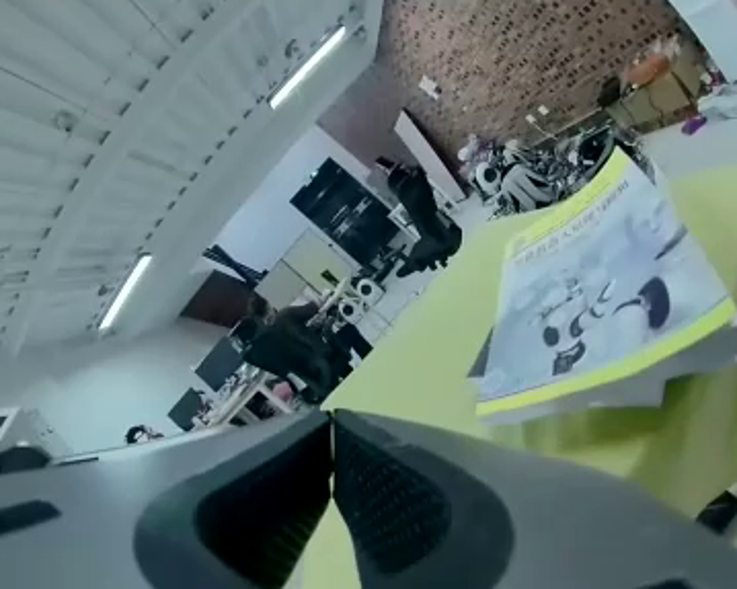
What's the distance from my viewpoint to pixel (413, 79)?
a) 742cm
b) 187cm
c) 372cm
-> c)
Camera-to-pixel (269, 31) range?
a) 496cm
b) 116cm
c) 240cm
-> c)
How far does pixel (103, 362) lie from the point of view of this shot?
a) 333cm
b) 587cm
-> a)
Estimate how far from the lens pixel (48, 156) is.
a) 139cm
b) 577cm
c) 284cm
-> a)
